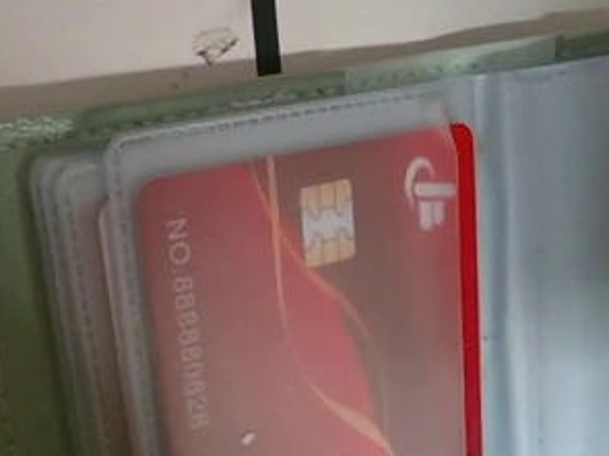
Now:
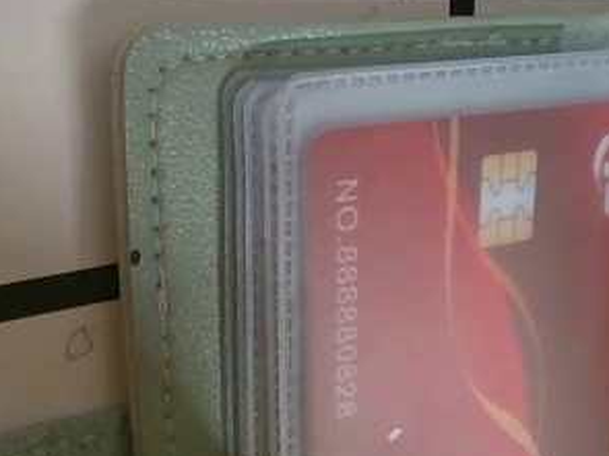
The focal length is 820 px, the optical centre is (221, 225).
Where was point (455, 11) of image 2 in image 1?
[262, 70]
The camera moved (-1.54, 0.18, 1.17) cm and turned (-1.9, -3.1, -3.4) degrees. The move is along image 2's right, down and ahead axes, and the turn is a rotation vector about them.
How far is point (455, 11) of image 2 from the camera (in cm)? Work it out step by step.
Match in image 1: (262, 70)
Lens distortion: small
Corrected for the turn = (262, 70) rotated by (1.9, 3.1, 3.4) degrees = (317, 45)
Shift in x = 317 - 455 = -138 px
Pixels from centre = 317 - 221 = 96 px
Depth = (focal length * move right - pixels from centre * move ahead) / shift = (820 * (-1.54) - 96 * 1.17) / (-138) = (-1262.8 - 112.32) / (-138) = -1375.12 / (-138) = 10.0 cm
